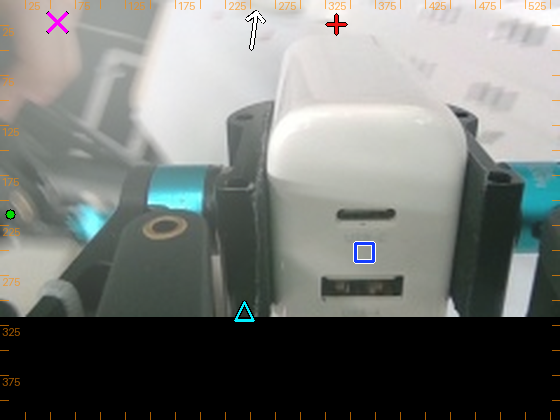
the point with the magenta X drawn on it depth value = 20.9 centimeters.
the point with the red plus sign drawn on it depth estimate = 26.8 centimeters.
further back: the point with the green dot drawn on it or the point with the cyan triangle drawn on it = The point with the green dot drawn on it.
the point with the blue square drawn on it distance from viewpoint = 9.0 centimeters.
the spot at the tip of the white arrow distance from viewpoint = 40.4 centimeters.
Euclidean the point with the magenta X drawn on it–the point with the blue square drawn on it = 17.5 centimeters.
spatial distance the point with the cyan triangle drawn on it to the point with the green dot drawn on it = 12.4 centimeters.
